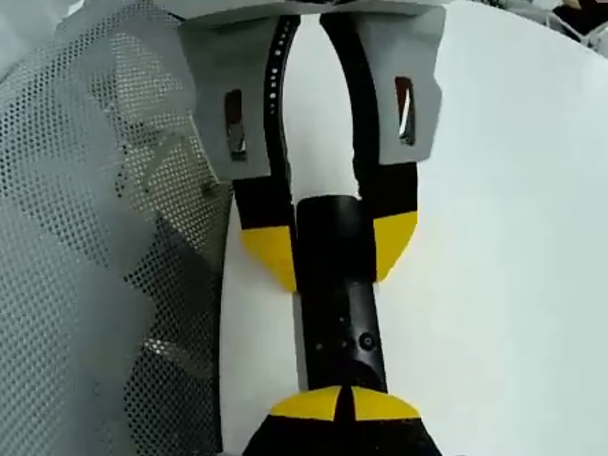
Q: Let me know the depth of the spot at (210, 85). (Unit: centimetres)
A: 9.6
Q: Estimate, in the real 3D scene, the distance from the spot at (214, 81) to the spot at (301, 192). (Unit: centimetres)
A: 11.4
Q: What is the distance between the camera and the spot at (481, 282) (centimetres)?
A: 15.7
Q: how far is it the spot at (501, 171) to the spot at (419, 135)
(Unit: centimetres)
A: 14.5
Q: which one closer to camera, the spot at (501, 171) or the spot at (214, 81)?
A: spot at (214, 81)
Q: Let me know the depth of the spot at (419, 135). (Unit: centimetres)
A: 10.8
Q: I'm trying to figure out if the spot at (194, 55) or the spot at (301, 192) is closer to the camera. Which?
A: spot at (194, 55)
